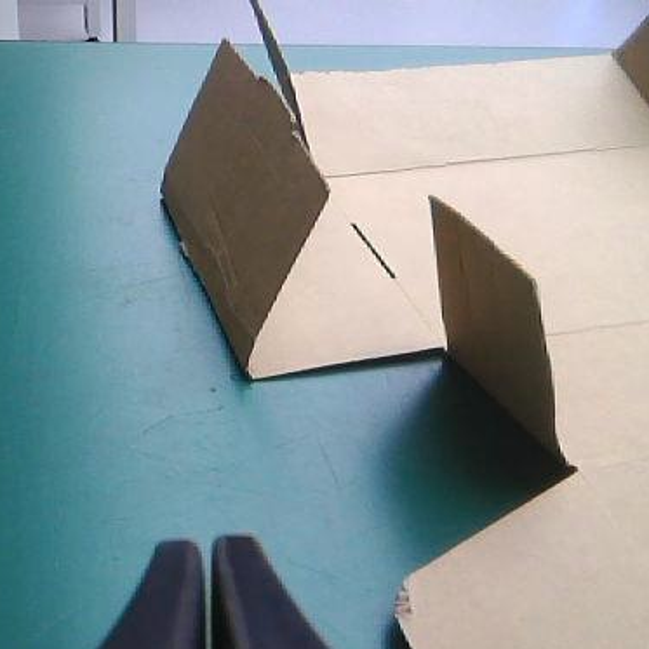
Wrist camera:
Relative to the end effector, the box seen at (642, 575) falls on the right.
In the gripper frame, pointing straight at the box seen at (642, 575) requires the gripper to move down.
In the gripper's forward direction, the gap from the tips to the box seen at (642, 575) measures 0.174 m.
